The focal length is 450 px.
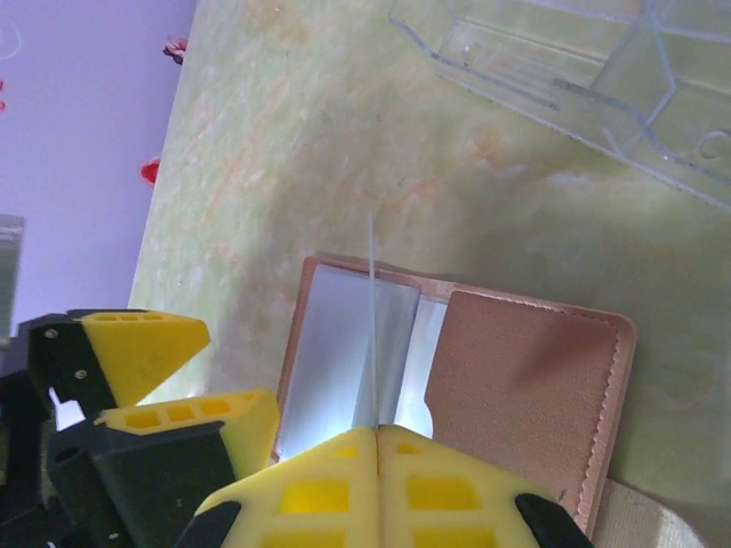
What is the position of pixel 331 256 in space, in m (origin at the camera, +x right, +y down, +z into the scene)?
(-0.019, -0.009, 0.226)

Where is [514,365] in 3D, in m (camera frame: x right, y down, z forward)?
(0.045, 0.028, 0.138)

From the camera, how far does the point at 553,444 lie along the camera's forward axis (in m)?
0.124

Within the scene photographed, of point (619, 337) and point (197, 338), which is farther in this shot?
point (197, 338)

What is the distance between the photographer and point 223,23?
45.0 cm

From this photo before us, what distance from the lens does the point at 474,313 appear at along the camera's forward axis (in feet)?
0.501

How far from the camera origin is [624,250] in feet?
0.394

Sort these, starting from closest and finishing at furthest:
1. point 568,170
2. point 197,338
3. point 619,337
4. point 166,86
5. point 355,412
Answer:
point 619,337
point 568,170
point 355,412
point 197,338
point 166,86

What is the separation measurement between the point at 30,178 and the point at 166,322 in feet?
1.452

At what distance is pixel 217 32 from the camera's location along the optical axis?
1.504 feet

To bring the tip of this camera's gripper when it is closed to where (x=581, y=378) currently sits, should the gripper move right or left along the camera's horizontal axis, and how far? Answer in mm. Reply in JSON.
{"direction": "right", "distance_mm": 57}

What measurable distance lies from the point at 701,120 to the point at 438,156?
0.090 metres

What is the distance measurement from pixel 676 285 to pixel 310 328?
159mm

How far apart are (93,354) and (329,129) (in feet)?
0.568

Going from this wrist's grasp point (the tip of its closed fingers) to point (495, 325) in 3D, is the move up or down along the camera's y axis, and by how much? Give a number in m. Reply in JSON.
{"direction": "up", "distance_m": 0.020}

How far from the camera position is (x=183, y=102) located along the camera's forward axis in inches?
20.27

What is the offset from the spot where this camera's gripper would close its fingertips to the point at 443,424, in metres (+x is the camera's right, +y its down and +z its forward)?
(0.024, 0.015, 0.059)

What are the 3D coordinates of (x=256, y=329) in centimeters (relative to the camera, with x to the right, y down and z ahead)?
(-6.9, 3.4, 27.5)

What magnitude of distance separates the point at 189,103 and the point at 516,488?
530 mm

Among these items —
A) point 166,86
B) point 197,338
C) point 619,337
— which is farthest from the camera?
point 166,86

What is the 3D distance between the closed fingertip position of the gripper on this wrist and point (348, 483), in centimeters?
2.5

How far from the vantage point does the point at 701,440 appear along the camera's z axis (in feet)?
0.328

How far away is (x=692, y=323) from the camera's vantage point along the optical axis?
0.345ft

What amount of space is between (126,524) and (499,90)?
0.620 feet

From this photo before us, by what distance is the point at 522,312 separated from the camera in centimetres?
13.9

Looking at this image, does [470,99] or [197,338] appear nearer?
[470,99]
